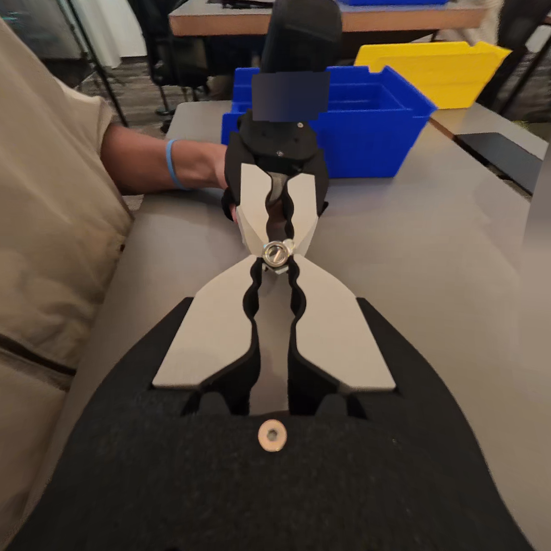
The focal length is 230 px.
The camera is separated from the spot at pixel 445,263 by 28cm.
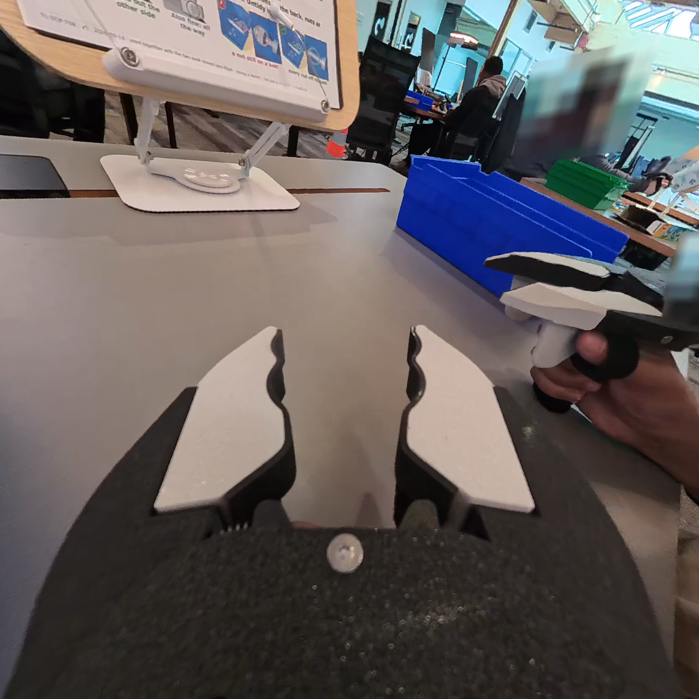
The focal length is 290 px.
The camera is separated from the spot at pixel 92,489 by 14cm.
